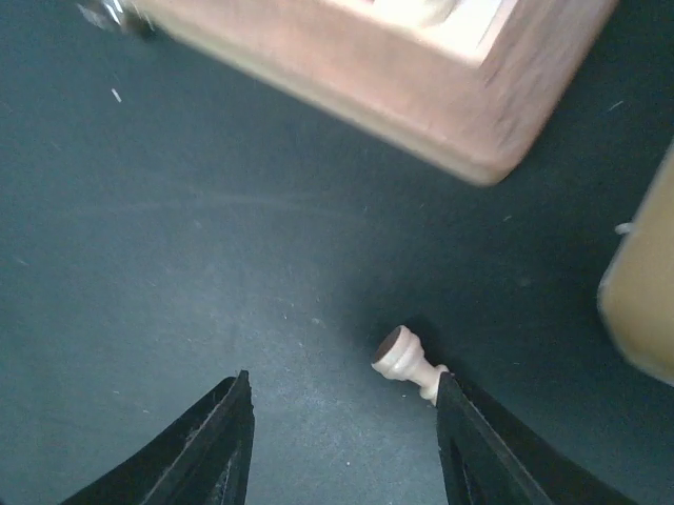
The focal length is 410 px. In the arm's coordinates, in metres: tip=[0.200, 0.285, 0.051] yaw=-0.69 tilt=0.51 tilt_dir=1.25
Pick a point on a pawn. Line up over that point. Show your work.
Pawn: at (398, 360)
Spot straight below the gripper: (369, 358)
Error right in the image ~ 0.011 m
Error up in the image ~ 0.003 m
Image right, in the arm's axes = (cos(yaw), sin(yaw)) = (cos(-0.69), sin(-0.69)) = (0.771, -0.637)
Image up, in the arm's axes = (-sin(yaw), cos(yaw)) = (0.637, 0.771)
Move = error right * image right + error up * image up = 0.011 * (0.771, -0.637) + 0.003 * (0.637, 0.771) = (0.010, -0.005) m
New position = tip + move = (0.200, 0.285) + (0.010, -0.005) = (0.210, 0.280) m
Length of the move = sqrt(0.010**2 + (-0.005)**2) = 0.011 m
Lined up to begin with (within 0.02 m)? 0.011 < 0.02, so yes
